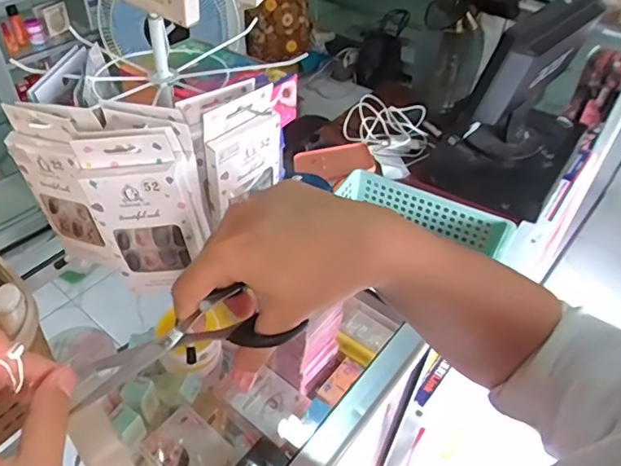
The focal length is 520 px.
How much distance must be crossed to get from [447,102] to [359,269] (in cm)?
98.5

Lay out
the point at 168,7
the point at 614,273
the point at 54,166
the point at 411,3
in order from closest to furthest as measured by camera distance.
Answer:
the point at 168,7
the point at 54,166
the point at 614,273
the point at 411,3

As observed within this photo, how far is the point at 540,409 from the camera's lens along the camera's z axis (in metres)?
0.38

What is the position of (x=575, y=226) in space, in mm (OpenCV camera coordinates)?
(966, -22, 1956)

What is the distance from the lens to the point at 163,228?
0.38 meters

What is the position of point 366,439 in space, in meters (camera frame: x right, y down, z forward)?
(0.129, 0.479, 1.213)

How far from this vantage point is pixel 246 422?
633 mm

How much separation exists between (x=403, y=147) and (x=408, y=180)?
8.0 cm

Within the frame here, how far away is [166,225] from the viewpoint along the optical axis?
0.37 metres

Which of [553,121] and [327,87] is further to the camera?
[327,87]

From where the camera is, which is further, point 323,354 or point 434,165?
point 434,165

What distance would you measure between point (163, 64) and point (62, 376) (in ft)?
0.82

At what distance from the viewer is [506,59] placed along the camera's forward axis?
0.84 meters

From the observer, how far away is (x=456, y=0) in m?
1.05

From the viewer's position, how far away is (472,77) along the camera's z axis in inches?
47.84

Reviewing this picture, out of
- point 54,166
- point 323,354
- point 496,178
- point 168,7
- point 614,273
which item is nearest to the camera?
point 168,7

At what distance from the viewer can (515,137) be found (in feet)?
3.35

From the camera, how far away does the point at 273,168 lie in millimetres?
435

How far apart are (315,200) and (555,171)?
83.4 centimetres

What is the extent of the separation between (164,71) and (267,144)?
0.10 m

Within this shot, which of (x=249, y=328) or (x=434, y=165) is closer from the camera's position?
(x=249, y=328)

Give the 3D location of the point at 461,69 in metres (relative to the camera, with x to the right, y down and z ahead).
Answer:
(0.340, -0.368, 1.190)

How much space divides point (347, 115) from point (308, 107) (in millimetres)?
1512
